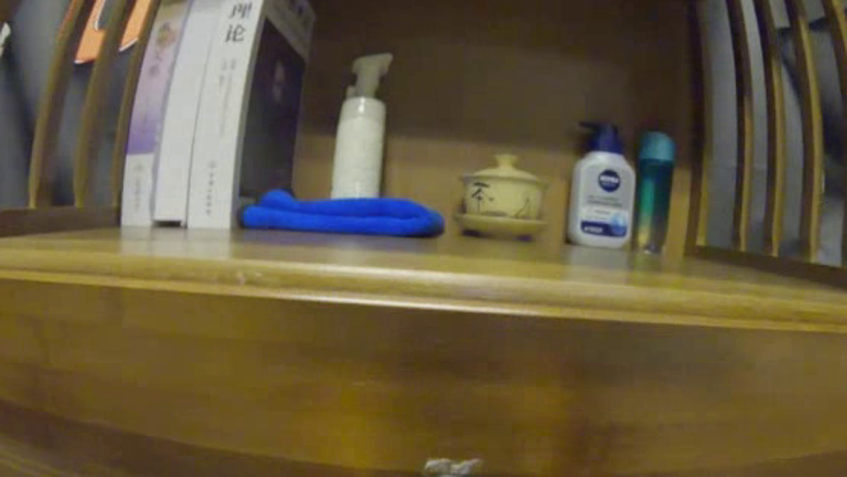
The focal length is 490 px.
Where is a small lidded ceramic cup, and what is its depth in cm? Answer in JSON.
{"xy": [503, 194], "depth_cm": 39.1}
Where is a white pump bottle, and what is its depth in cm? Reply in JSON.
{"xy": [360, 131], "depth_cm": 40.0}
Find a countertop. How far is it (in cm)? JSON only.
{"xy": [439, 279], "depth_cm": 13.2}
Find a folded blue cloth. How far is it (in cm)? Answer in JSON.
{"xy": [341, 214], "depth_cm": 32.7}
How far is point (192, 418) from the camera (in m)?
0.130
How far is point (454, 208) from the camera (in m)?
0.466
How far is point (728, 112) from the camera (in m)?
0.385
